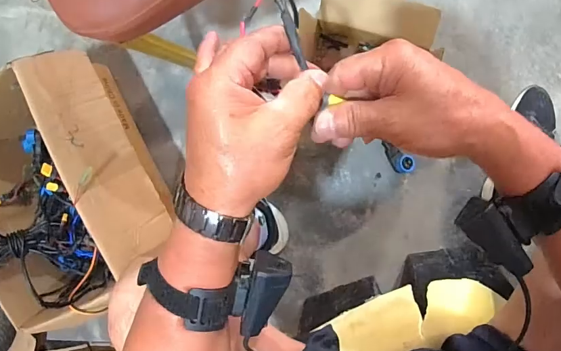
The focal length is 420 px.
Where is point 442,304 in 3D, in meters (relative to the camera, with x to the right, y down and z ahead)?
(0.221, 0.177, 0.520)

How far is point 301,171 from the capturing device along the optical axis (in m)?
0.787

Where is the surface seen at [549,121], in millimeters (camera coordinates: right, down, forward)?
(501, -106, 659)

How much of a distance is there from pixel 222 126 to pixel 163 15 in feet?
0.622

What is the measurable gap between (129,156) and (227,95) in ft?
1.532

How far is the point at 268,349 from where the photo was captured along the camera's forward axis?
1.359 feet

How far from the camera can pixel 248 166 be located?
0.252m

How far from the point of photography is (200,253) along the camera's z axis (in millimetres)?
271

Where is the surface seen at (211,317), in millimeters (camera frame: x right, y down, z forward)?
(-50, 101, 284)

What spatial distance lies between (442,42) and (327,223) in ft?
1.352

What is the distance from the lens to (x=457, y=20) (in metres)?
0.685

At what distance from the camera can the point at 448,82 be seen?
249 millimetres

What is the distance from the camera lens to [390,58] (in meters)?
0.260

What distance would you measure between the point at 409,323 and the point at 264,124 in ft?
1.325

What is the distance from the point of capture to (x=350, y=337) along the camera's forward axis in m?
0.554

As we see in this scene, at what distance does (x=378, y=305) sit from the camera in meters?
0.564
